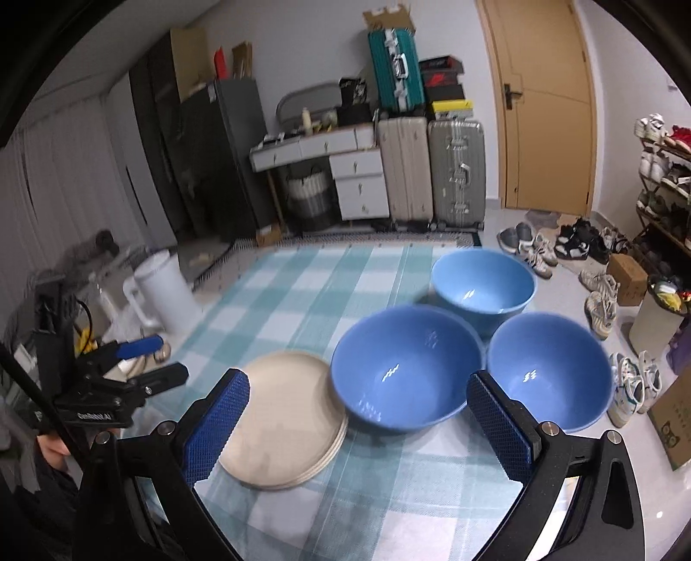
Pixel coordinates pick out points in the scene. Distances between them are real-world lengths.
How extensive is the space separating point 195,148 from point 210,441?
278.1 cm

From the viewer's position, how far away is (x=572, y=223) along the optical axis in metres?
1.755

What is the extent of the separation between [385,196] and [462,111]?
0.913 meters

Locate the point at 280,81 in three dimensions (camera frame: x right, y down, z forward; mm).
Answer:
(-734, -2051, 1817)

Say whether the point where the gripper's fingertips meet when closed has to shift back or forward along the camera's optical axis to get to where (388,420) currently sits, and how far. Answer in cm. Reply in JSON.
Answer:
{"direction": "forward", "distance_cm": 19.4}

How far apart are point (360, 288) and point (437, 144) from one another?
1.483 m

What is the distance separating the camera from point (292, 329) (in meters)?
0.549

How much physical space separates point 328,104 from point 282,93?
0.523 meters

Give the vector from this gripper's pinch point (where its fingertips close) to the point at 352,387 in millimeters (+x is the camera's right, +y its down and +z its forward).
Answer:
(-6, 83, 200)

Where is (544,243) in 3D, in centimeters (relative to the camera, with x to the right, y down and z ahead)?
(127.8, -36.0, 143.8)

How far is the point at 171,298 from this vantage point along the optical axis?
68.6cm

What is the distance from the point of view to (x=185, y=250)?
268.3 centimetres

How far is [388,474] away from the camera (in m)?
0.274

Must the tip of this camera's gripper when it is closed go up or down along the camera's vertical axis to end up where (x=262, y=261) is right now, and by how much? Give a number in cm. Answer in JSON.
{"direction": "up", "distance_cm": 14.9}

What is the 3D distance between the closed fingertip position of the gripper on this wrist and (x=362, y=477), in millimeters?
242

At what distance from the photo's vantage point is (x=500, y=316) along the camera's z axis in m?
0.343

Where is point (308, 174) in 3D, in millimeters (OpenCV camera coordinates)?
(-431, -1092, 2156)

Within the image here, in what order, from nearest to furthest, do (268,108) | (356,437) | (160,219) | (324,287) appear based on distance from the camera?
1. (356,437)
2. (324,287)
3. (268,108)
4. (160,219)

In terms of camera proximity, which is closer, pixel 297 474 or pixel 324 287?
pixel 297 474

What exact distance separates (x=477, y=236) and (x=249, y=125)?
2.217 m

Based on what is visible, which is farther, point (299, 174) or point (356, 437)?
point (299, 174)

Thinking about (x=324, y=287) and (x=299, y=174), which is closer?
(x=324, y=287)

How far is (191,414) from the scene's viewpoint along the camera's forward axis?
71 mm

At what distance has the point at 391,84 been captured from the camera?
138.5 cm

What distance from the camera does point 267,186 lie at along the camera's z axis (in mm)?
2290

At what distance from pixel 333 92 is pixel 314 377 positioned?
92.60 inches

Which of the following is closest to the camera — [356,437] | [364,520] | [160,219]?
[364,520]
